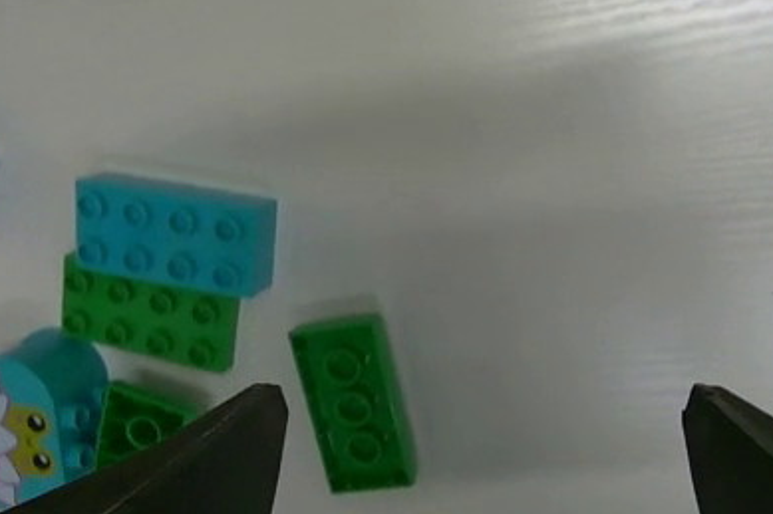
### If the camera rolled a half turn around its lens axis, which side of the image would the long green brick near (185, 326) be on, left or right?
right

### With pixel x increasing to the right, is the image centre's x minus the long green brick near (185, 326)'s x-coordinate positive or negative?
positive

